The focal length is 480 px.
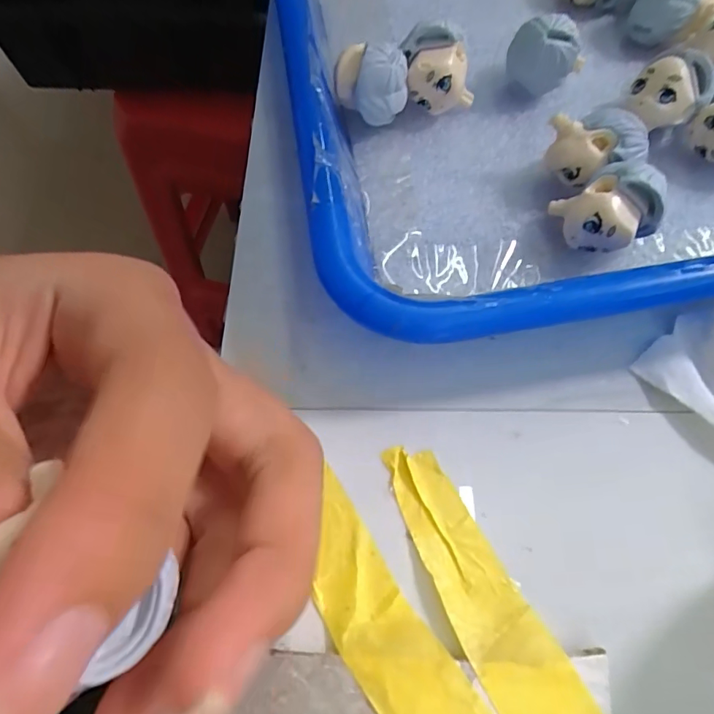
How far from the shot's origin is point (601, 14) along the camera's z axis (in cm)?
20.0

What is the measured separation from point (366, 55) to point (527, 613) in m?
0.165

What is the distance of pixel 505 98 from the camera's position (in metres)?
0.176

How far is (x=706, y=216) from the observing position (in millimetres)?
157

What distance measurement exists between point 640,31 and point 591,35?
1.8 centimetres

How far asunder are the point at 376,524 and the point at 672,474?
8.3cm

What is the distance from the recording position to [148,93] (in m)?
0.576

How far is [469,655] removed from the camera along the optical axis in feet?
0.356

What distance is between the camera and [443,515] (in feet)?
0.410

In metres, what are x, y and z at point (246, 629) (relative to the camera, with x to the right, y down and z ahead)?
(-0.016, 0.039, 0.068)

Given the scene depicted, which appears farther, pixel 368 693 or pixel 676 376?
pixel 676 376

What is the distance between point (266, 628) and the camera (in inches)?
2.77

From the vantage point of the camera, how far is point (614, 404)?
0.139m

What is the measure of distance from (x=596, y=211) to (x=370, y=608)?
0.399ft

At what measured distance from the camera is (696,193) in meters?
0.161

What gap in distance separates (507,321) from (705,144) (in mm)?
107

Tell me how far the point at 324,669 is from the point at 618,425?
10.1 centimetres

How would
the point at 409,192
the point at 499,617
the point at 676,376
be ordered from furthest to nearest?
the point at 409,192 > the point at 676,376 > the point at 499,617

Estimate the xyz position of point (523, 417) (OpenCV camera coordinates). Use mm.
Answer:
(48, 17, 138)

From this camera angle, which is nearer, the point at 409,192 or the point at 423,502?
the point at 423,502

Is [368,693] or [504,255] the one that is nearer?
[368,693]

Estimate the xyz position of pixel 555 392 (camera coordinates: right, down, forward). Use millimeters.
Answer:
(58, 10, 140)

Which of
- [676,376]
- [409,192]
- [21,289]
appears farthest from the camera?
[409,192]
